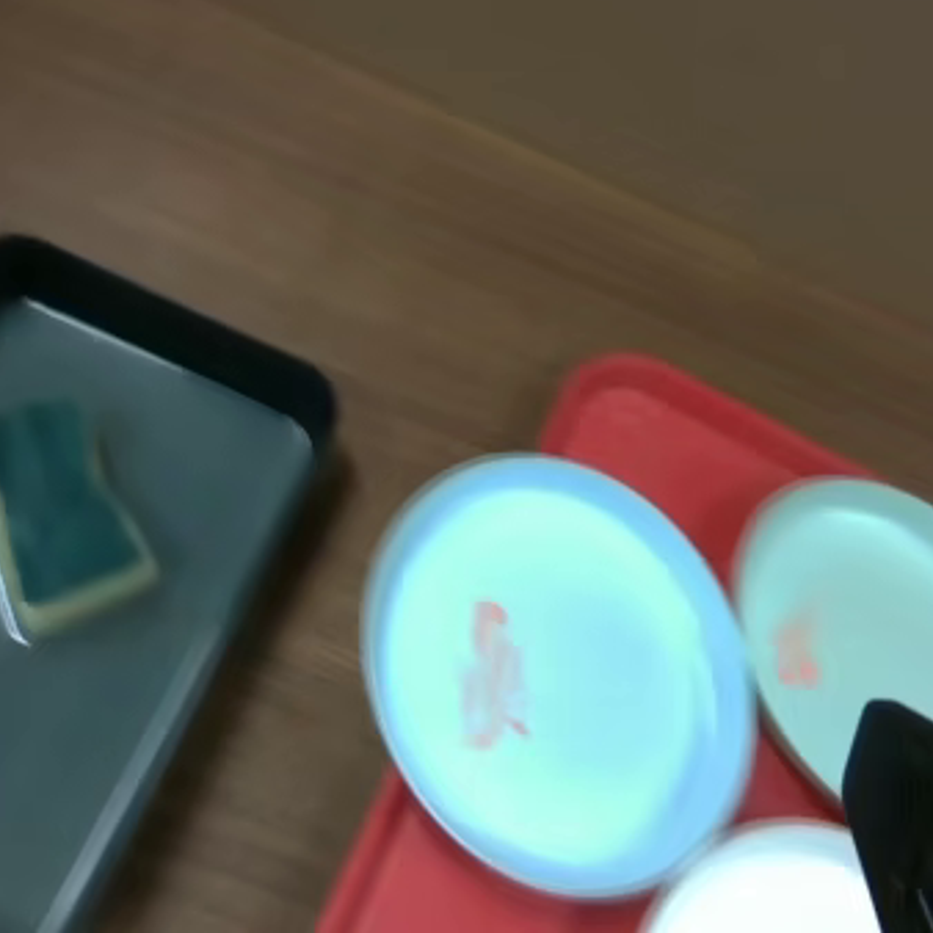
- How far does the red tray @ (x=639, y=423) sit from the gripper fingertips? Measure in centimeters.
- approx 41.6 cm
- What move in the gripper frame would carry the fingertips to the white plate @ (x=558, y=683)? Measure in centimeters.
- Go 6.7 cm right, 19.6 cm down and 23.4 cm forward.
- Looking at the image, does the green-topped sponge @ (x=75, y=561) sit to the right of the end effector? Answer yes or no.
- No
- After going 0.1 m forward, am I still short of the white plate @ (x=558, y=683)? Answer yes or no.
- Yes
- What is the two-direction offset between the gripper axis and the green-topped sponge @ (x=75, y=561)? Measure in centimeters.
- You'd move 12.9 cm left and 12.6 cm down.
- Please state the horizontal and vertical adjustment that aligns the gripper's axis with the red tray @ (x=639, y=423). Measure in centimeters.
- The in-plane displacement from the gripper axis to the red tray @ (x=639, y=423) amounts to 12.7 cm right and 13.5 cm down.
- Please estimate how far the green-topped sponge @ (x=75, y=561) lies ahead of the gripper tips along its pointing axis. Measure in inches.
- Roughly 8.8 in ahead of the tips.
